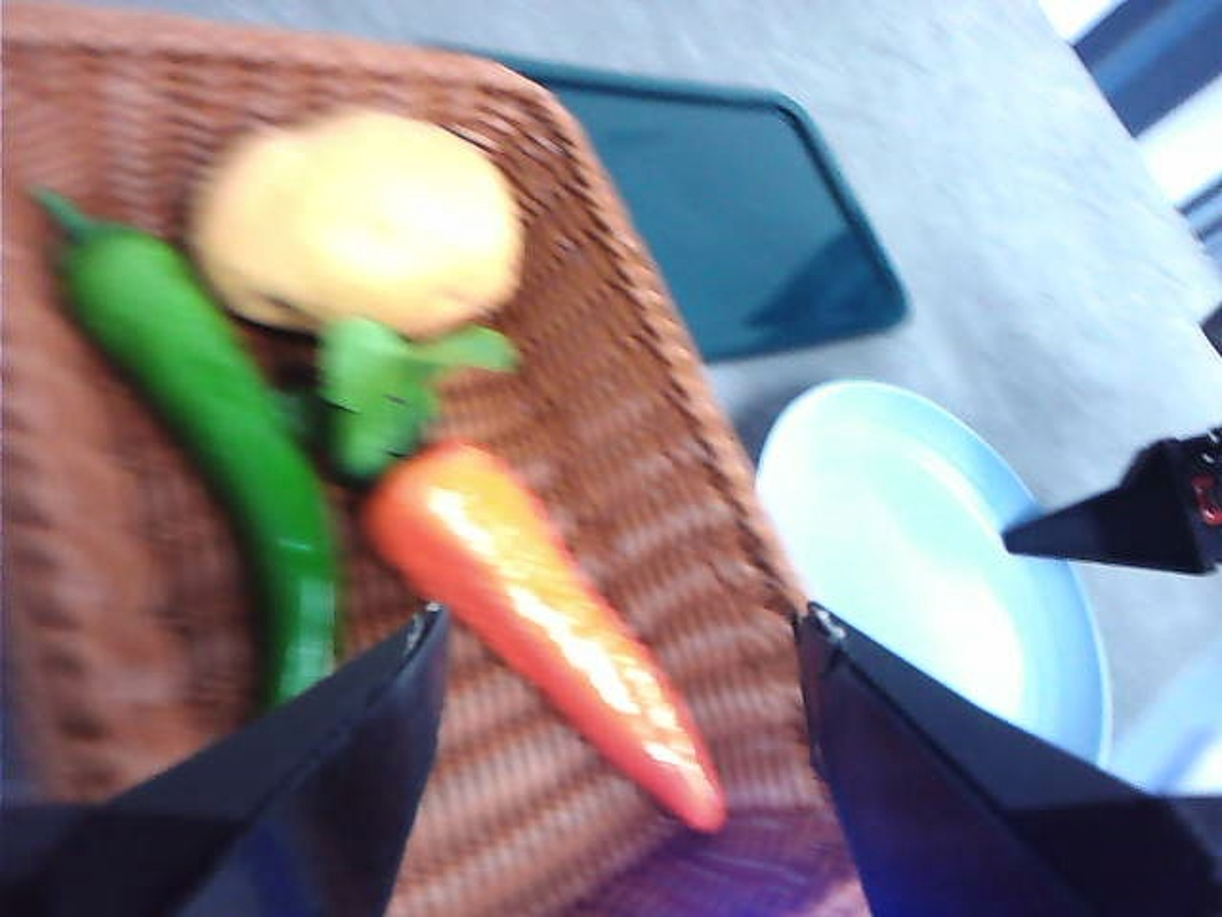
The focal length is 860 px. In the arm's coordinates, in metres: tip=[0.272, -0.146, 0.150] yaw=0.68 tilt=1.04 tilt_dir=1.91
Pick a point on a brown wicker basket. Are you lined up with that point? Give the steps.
Brown wicker basket: pixel (648, 438)
Spot straight below the gripper: (374, 809)
Offset right in the image ≈ 0.060 m
Offset up in the image ≈ 0.114 m
Image right, in the arm's axes = (cos(yaw), sin(yaw)) = (cos(0.68), sin(0.68)) = (0.778, 0.629)
Image up, in the arm's axes = (-sin(yaw), cos(yaw)) = (-0.629, 0.778)
Move = offset right × image right + offset up × image up = 0.060 × (0.778, 0.629) + 0.114 × (-0.629, 0.778) = (-0.025, 0.126) m
Target = tip + move = (0.272, -0.146) + (-0.025, 0.126) = (0.247, -0.020) m
Length of the move = √((-0.025)² + 0.126²) = 0.128 m
Lined up (within 0.02 m)? 0.128 ≥ 0.02, so no
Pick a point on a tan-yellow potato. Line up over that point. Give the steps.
Tan-yellow potato: pixel (359, 220)
Spot straight below the gripper: (374, 809)
Offset right in the image ≈ -0.045 m
Offset up in the image ≈ 0.132 m
Image right, in the arm's axes = (cos(yaw), sin(yaw)) = (cos(0.68), sin(0.68)) = (0.778, 0.629)
Image up, in the arm's axes = (-sin(yaw), cos(yaw)) = (-0.629, 0.778)
Move = offset right × image right + offset up × image up = -0.045 × (0.778, 0.629) + 0.132 × (-0.629, 0.778) = (-0.118, 0.074) m
Target = tip + move = (0.272, -0.146) + (-0.118, 0.074) = (0.154, -0.072) m
Length of the move = √((-0.118)² + 0.074²) = 0.139 m
Lined up to begin with (within 0.02 m)? 0.139 ≥ 0.02, so no
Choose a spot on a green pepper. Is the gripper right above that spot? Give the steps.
Green pepper: pixel (212, 423)
Spot straight below the gripper: (374, 809)
Offset right in the image ≈ -0.065 m
Offset up in the image ≈ 0.076 m
Image right, in the arm's axes = (cos(yaw), sin(yaw)) = (cos(0.68), sin(0.68)) = (0.778, 0.629)
Image up, in the arm's axes = (-sin(yaw), cos(yaw)) = (-0.629, 0.778)
Move = offset right × image right + offset up × image up = -0.065 × (0.778, 0.629) + 0.076 × (-0.629, 0.778) = (-0.098, 0.018) m
Target = tip + move = (0.272, -0.146) + (-0.098, 0.018) = (0.174, -0.128) m
Length of the move = √((-0.098)² + 0.018²) = 0.100 m
Lined up (within 0.02 m)? 0.100 ≥ 0.02, so no
